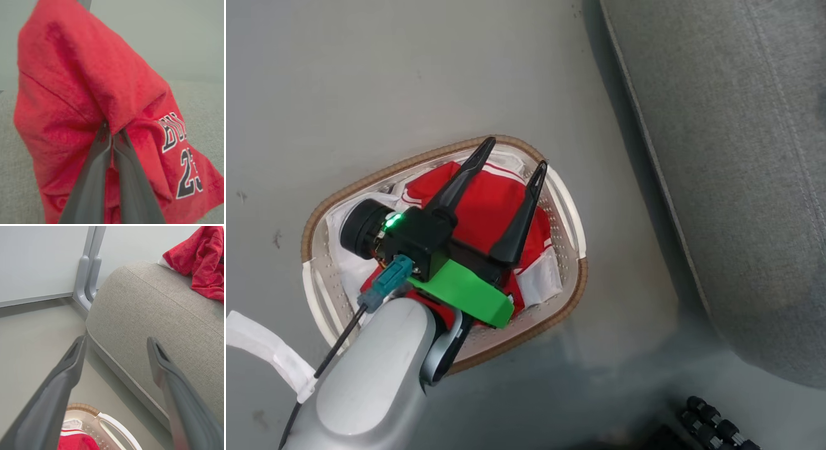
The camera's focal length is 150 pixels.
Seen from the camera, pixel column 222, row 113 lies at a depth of 9.8in.
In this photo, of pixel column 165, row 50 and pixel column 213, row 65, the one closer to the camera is pixel column 165, row 50.
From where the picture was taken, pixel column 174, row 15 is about 18.3in away.
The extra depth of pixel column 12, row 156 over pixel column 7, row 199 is 0.9in.
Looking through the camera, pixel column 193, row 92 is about 11.2in away.
